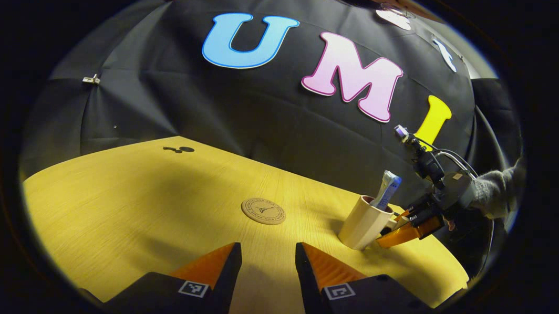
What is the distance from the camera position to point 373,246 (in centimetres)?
28.8

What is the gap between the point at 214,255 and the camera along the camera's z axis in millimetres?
104

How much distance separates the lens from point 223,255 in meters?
0.106

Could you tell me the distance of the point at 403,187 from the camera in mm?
644

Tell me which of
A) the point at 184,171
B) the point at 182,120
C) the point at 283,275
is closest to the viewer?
the point at 283,275

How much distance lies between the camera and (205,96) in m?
0.553

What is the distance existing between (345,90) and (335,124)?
5.77 inches

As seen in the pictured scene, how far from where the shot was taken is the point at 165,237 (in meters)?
0.156

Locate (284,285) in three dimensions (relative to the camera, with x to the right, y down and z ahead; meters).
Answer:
(0.008, 0.174, 0.146)

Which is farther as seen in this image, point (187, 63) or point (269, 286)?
point (187, 63)

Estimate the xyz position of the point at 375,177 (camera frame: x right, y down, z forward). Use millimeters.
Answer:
(417, 93, 637)

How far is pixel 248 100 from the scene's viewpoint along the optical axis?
1.835 feet

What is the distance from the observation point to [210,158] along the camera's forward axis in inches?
20.38

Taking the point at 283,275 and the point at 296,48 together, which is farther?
the point at 296,48

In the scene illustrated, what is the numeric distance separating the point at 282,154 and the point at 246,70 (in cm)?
37.5

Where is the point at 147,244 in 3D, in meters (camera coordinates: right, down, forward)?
(-0.159, 0.115, 0.128)

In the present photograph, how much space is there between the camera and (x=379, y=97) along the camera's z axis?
0.512 meters

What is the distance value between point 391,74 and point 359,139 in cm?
34.6

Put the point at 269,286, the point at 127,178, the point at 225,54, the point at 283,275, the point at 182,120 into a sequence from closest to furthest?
the point at 269,286 < the point at 283,275 < the point at 127,178 < the point at 225,54 < the point at 182,120

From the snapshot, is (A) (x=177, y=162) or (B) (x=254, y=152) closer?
(A) (x=177, y=162)

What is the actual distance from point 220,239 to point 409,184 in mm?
841

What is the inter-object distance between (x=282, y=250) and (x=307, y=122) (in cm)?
48.1

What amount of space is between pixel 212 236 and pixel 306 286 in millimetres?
168
